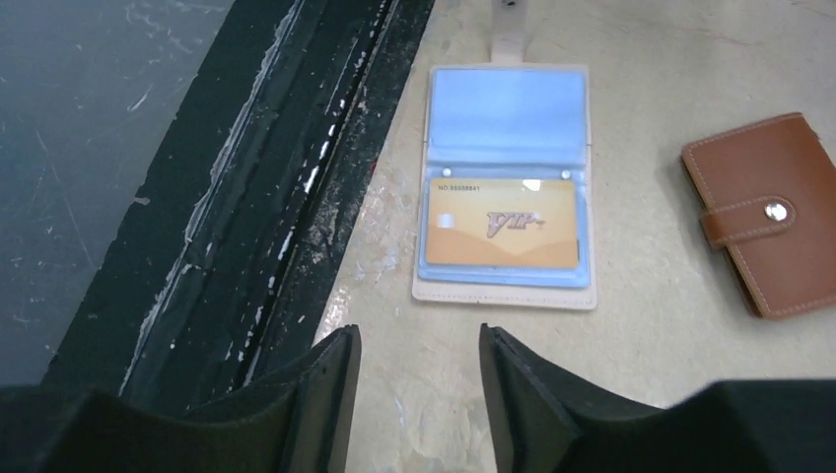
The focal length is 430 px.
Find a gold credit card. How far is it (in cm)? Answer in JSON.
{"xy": [503, 221], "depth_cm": 25.1}
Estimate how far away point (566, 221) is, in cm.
24.9
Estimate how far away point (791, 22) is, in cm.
27.5
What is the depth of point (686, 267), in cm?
24.3
